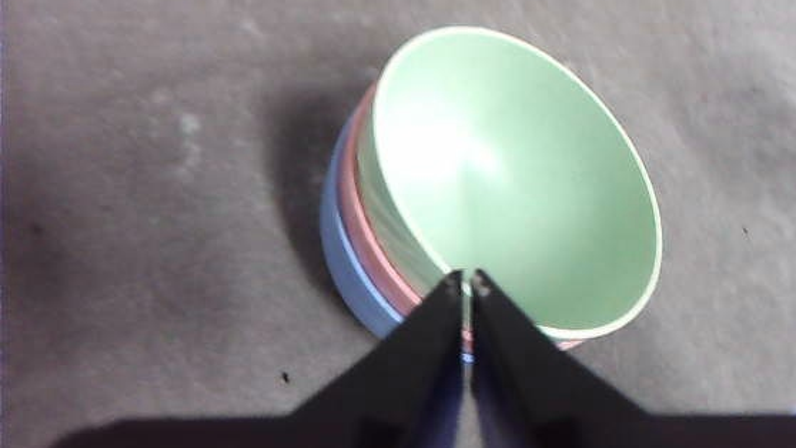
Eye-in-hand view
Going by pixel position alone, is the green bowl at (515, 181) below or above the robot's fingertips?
In the image, the green bowl at (515, 181) is above the robot's fingertips.
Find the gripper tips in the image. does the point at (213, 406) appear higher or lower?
In the image, the point at (213, 406) appears lower than the gripper tips.
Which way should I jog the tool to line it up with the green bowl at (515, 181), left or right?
The green bowl at (515, 181)? right.
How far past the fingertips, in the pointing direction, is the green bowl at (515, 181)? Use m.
About 0.223 metres.
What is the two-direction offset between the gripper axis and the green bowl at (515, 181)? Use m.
It's 0.027 metres to the right and 0.067 metres down.
